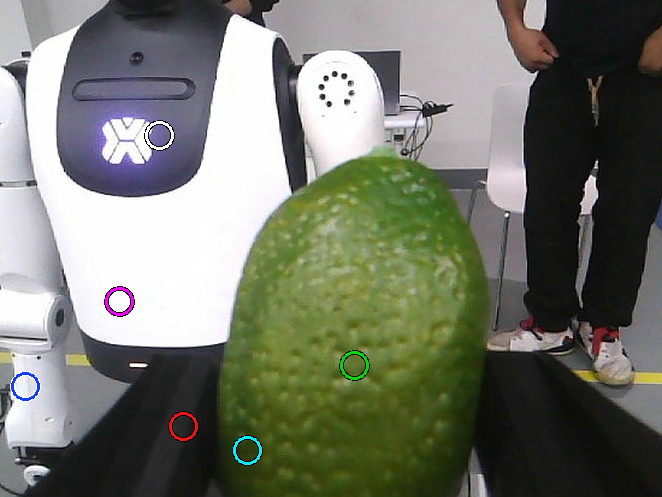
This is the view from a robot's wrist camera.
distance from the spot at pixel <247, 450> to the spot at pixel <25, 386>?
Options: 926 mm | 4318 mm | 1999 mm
926 mm
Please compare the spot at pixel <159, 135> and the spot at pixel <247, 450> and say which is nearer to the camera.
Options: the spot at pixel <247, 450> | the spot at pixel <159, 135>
the spot at pixel <247, 450>
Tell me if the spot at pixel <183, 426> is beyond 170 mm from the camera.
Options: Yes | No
No
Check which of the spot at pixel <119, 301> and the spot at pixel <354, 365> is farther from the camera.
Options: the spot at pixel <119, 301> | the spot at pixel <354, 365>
the spot at pixel <119, 301>
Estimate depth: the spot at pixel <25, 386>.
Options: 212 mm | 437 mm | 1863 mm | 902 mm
902 mm
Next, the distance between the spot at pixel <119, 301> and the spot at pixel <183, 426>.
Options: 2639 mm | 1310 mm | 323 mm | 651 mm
651 mm
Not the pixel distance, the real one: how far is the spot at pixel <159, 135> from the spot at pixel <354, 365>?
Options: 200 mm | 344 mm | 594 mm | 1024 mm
594 mm
